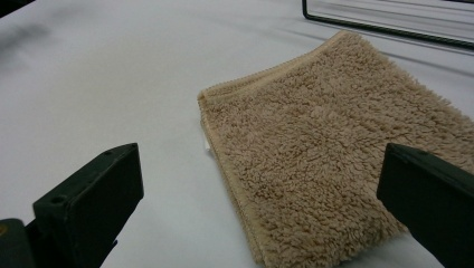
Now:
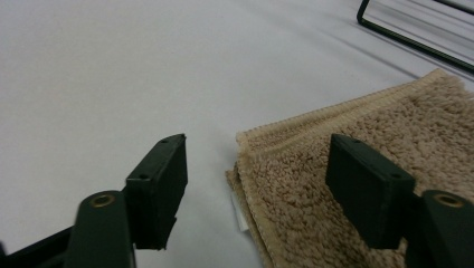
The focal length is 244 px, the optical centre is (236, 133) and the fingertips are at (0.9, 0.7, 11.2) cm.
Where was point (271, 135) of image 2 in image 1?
[223, 89]
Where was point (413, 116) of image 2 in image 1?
[325, 64]
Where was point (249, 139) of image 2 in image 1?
[208, 92]
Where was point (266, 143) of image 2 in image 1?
[220, 93]
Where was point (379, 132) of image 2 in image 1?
[299, 76]
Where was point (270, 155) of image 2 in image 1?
[223, 100]
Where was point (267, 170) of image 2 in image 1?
[220, 109]
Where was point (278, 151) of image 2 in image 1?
[229, 97]
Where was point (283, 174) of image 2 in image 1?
[232, 111]
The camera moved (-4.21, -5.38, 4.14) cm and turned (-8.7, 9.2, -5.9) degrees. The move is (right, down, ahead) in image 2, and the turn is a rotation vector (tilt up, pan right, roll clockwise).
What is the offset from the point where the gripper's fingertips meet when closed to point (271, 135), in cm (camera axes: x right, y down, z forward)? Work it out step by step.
Same point in image 1: (223, 89)
Lens distortion: small
Corrected for the turn = (223, 89) rotated by (8.7, -9.2, 5.9) degrees = (189, 45)
Disparity in y = 45 - 135 = -90 px
Pixels from centre = 45 - 133 = -88 px
Depth = (focal length * move down - pixels from centre * move ahead) / disparity = (244 * (-5.38) - (-88) * 4.14) / (-90) = (-1312.72 - (-364.32)) / (-90) = -948.4 / (-90) = 10.5 cm
Right of the camera = (x - centre x) * depth / focal length = (271 - 236) * 10.5 / 244 = 1.5 cm
Down from the camera = (y - centre y) * depth / focal length = (135 - 133) * 10.5 / 244 = 0.1 cm
Offset = (right, down, depth) - fingertips = (1.5, 0.1, 10.5) - (0.9, 0.7, 11.2) = (0.6, -0.6, -0.7) cm
Is that point where the fingertips would close? yes
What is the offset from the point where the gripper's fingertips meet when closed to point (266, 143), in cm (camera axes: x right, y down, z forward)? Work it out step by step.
Same point in image 1: (220, 93)
Lens distortion: small
Corrected for the turn = (220, 93) rotated by (8.7, -9.2, 5.9) degrees = (185, 49)
Disparity in y = 49 - 143 = -94 px
Pixels from centre = 49 - 133 = -84 px
Depth = (focal length * move down - pixels from centre * move ahead) / disparity = (244 * (-5.38) - (-84) * 4.14) / (-94) = (-1312.72 - (-347.76)) / (-94) = -964.96 / (-94) = 10.3 cm
Right of the camera = (x - centre x) * depth / focal length = (266 - 236) * 10.3 / 244 = 1.3 cm
Down from the camera = (y - centre y) * depth / focal length = (143 - 133) * 10.3 / 244 = 0.4 cm
Offset = (right, down, depth) - fingertips = (1.3, 0.4, 10.3) - (0.9, 0.7, 11.2) = (0.4, -0.3, -0.9) cm
Is that point where the fingertips would close? yes
